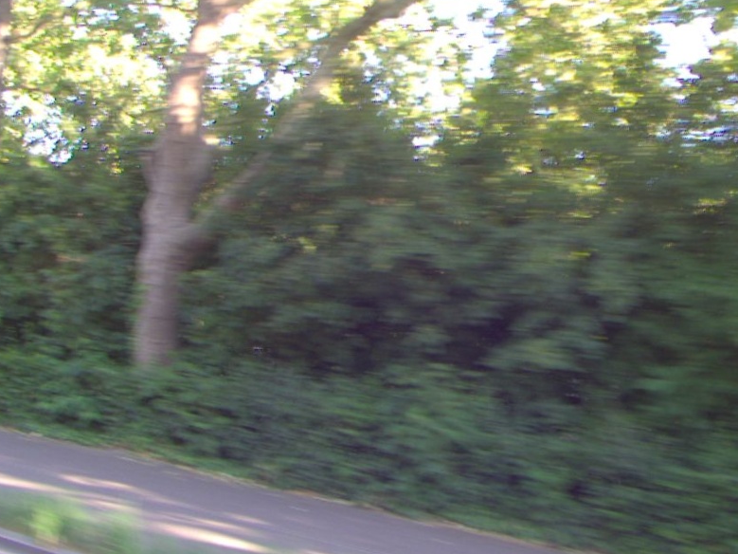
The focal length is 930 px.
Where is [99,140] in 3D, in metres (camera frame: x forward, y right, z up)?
(15.71, -4.31, 2.06)

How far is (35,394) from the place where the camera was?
1419 cm

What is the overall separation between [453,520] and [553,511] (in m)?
1.16

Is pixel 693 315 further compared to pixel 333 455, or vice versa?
pixel 333 455

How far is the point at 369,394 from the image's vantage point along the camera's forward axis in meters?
11.1

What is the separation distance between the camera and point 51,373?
14.0 meters

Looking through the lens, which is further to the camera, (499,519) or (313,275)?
(313,275)

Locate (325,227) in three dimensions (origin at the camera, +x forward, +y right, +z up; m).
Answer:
(12.14, -0.54, 0.59)

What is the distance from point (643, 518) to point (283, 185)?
233 inches

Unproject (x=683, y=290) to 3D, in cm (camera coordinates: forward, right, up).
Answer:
(897, 305, -13)

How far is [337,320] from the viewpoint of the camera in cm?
1177

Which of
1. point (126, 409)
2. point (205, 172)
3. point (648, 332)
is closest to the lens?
point (648, 332)

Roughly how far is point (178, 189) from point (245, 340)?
7.91 feet

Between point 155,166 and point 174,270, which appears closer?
point 174,270

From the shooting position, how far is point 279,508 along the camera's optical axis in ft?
31.7

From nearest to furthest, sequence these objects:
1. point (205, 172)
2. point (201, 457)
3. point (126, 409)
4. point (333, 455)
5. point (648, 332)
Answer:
1. point (648, 332)
2. point (333, 455)
3. point (201, 457)
4. point (126, 409)
5. point (205, 172)

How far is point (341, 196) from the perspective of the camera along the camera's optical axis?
505 inches

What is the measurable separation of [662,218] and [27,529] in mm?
6583

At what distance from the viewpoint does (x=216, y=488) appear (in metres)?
10.6

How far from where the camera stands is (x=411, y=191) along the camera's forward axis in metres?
12.1

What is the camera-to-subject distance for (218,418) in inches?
469

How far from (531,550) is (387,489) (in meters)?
2.15

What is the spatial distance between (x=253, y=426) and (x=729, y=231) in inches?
236
